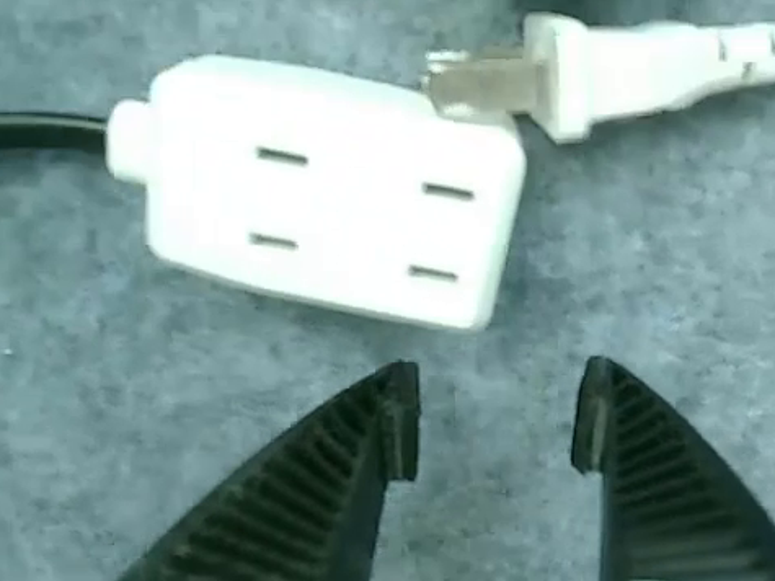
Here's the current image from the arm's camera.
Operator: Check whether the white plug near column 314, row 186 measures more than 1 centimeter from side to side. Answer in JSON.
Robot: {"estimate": true}
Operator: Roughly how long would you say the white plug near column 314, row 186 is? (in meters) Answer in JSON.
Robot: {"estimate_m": 0.057}
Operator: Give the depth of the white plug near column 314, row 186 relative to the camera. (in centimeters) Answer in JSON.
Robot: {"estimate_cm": 9.8}
